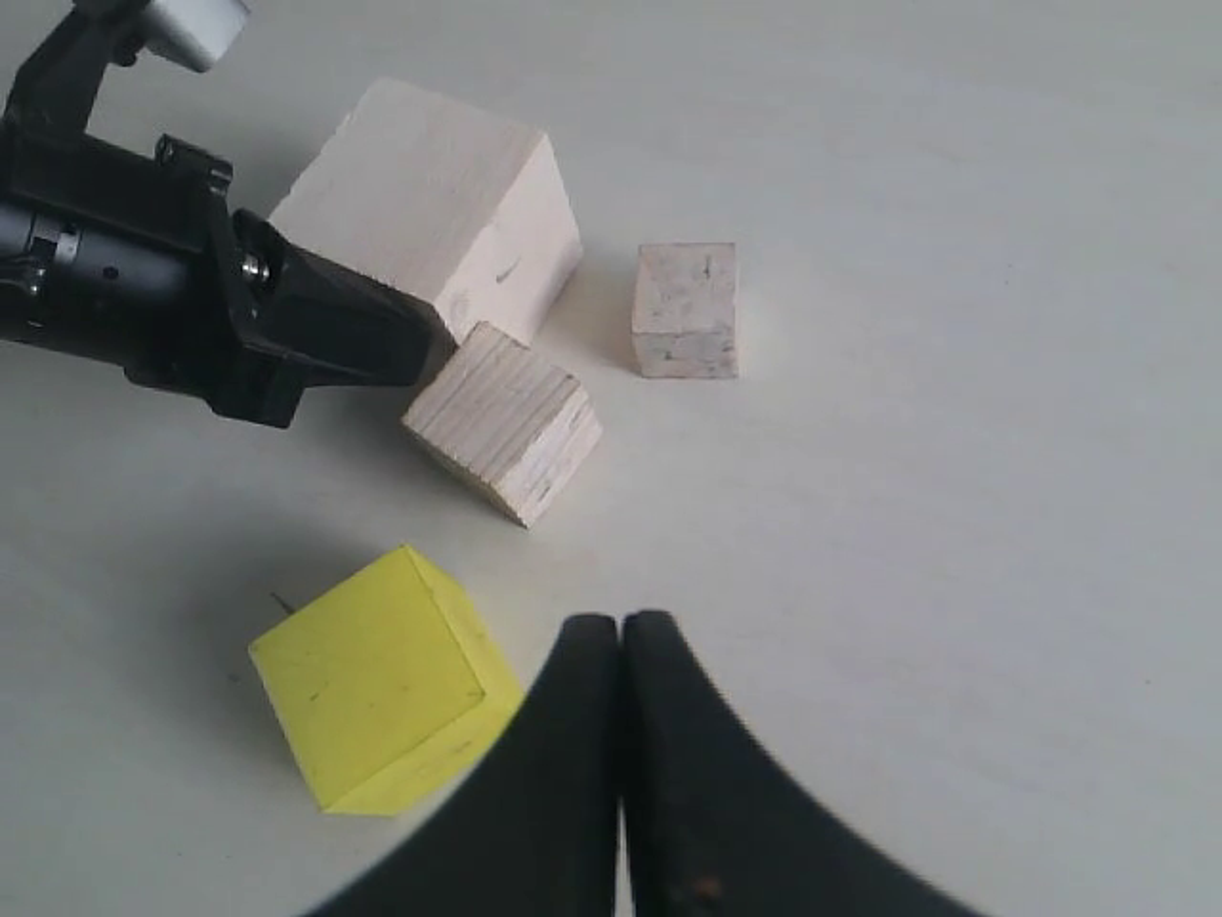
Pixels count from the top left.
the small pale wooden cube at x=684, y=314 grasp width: 0.038 metres
